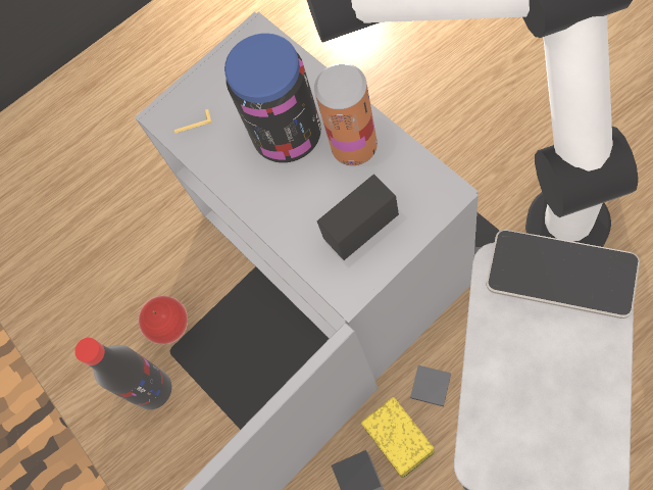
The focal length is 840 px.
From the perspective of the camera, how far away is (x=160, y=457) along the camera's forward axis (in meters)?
1.17

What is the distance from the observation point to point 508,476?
862 millimetres

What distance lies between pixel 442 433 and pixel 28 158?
2.620 feet

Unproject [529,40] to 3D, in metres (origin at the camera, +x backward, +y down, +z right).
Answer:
(-1.325, -0.324, 0.321)

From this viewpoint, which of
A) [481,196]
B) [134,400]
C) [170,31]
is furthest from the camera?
[170,31]

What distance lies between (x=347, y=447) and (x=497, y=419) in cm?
30.7

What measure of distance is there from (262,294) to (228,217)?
16.5 centimetres

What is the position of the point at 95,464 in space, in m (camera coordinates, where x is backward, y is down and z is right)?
(-1.176, 0.309, -0.325)

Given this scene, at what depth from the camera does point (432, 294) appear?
3.499 ft

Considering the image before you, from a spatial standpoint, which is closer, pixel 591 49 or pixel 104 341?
pixel 591 49

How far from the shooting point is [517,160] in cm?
125.3

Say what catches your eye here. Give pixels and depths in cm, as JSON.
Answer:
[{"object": "tile", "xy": [431, 385], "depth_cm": 114.2}, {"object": "phone", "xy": [563, 274], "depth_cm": 92.2}, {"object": "sponge", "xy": [398, 437], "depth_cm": 109.2}, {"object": "jar", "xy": [272, 97], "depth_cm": 83.4}]

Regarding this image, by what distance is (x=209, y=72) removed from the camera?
1022mm

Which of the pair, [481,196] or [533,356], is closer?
[533,356]

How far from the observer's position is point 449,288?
111.3cm

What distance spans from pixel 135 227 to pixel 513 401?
67.5 centimetres

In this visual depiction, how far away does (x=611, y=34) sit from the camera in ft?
4.29

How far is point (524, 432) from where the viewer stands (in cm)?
87.6
